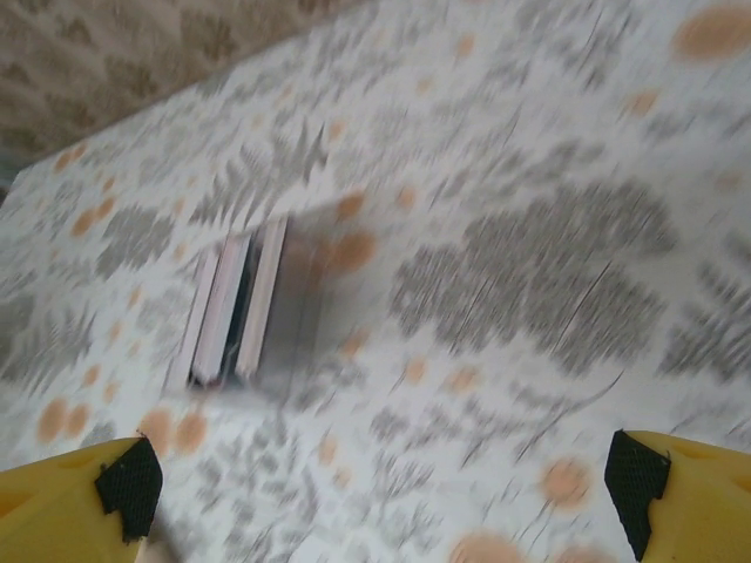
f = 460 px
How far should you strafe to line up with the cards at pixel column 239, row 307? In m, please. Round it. left: 0.08m
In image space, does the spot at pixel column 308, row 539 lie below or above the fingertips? below
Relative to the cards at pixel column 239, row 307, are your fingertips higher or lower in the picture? lower
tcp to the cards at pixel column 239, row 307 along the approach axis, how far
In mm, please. 155mm
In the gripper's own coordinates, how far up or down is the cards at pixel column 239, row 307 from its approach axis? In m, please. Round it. down: 0.05m
